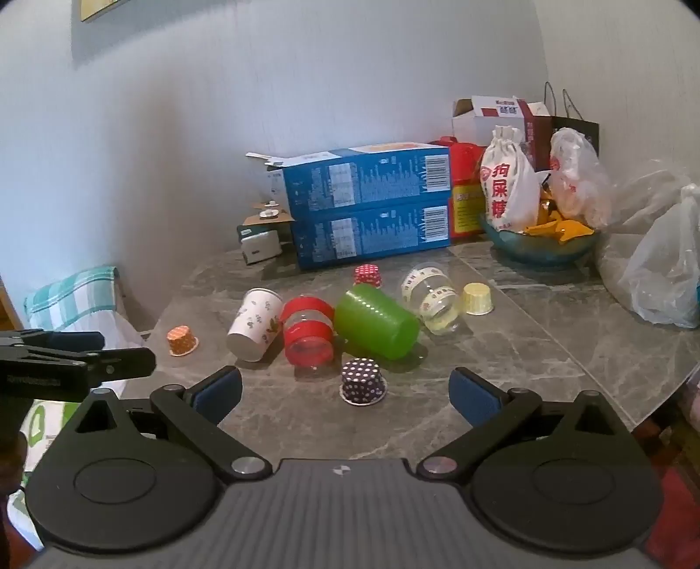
<question>If the camera photo were rotated 360 degrees, which side of the green cup @ 368,318 would the white paper cup @ 253,331 appear on: right or left?</question>
<answer>Left.</answer>
<question>Camera's view: is rightward or leftward the way to push the white paper cup @ 253,331 so it ends up touching the green cup @ 368,318?</question>
<answer>Rightward.</answer>
